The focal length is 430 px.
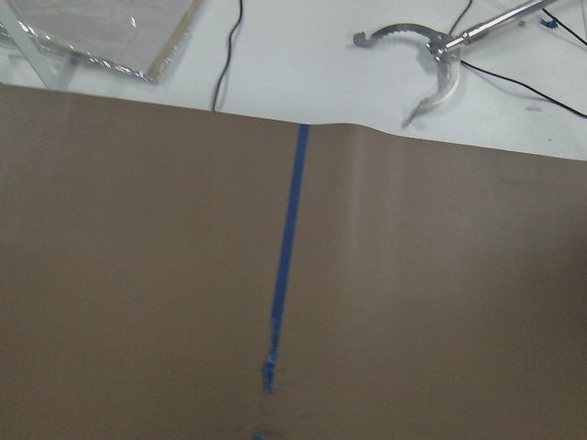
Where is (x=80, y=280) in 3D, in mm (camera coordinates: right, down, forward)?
(-183, 49, 365)

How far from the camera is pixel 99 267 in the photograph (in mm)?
370

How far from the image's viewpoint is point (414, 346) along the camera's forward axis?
36.6 cm

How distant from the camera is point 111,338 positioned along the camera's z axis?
0.351 metres

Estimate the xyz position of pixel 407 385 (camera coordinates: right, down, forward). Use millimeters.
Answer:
(95, 136, 355)

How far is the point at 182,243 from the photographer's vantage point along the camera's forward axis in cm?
38.2

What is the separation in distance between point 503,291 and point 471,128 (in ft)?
0.862

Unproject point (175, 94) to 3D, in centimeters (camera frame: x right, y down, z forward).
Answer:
(-15.3, -16.5, 55.3)

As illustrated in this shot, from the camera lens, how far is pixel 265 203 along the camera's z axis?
400 millimetres

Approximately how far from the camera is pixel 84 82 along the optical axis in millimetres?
547

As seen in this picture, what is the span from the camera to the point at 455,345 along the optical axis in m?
0.369

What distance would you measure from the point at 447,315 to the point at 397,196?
0.388 ft

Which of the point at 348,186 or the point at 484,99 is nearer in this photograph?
the point at 348,186

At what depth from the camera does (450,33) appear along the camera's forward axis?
624 mm

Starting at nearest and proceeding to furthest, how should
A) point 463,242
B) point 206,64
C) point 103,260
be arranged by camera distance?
point 103,260 → point 463,242 → point 206,64

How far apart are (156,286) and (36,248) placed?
0.364 feet

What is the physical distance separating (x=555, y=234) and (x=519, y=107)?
24.9 cm

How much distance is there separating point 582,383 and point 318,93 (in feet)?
1.411

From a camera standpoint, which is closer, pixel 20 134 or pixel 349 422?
pixel 349 422

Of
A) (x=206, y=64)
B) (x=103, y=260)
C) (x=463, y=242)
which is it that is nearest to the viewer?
(x=103, y=260)

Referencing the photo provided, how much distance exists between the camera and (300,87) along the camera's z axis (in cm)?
57.1

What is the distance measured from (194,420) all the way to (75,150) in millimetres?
268

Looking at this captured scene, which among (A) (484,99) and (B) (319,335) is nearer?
(B) (319,335)
